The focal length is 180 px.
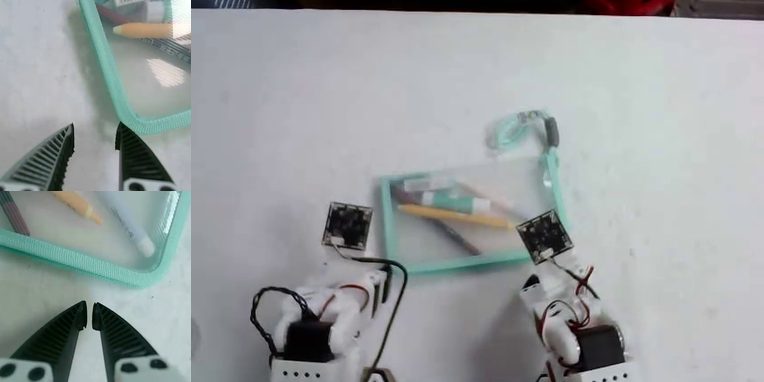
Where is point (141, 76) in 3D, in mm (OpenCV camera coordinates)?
(38, -16, 152)

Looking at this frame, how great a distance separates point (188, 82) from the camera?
0.150 m

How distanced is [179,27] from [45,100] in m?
0.131

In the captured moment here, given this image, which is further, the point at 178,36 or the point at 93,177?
the point at 178,36

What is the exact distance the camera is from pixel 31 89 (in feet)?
0.499

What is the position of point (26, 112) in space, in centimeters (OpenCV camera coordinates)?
(-5.8, 1.5, 14.8)

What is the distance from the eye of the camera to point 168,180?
0.081m

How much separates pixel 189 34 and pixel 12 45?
0.512 ft

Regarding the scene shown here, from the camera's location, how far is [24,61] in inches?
6.21

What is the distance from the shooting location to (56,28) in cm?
16.4

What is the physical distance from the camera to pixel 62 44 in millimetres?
160

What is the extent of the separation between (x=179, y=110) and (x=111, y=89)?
59 mm

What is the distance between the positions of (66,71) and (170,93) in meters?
0.088

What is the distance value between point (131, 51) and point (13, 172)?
12.6cm

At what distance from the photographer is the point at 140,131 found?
125 millimetres

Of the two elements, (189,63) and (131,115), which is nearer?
(131,115)

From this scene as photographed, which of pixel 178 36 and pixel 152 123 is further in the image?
pixel 178 36

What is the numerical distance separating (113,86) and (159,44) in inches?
2.38

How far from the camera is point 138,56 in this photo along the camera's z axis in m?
0.156

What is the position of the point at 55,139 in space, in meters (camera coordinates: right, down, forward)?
(-0.024, 0.026, 0.107)

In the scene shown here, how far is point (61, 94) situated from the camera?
0.494 ft
